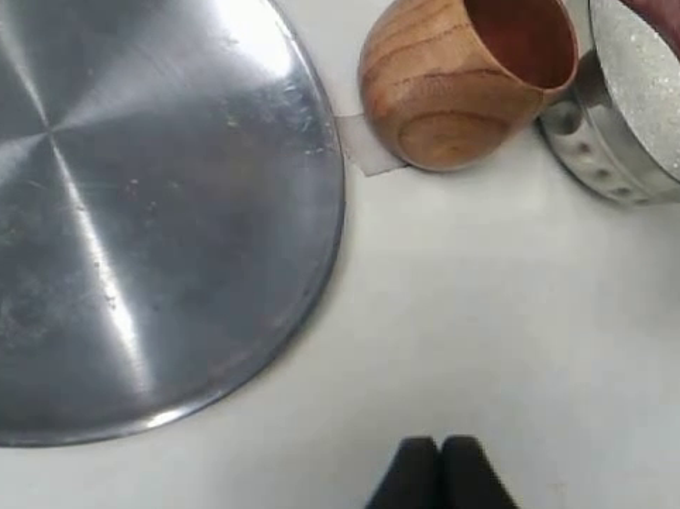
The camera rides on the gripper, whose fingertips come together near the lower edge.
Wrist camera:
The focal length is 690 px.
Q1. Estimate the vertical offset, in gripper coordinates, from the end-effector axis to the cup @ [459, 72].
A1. Up: 6.2 centimeters.

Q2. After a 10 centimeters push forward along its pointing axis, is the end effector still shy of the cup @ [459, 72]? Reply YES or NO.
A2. YES.

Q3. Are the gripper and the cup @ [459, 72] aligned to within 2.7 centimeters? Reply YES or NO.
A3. NO.

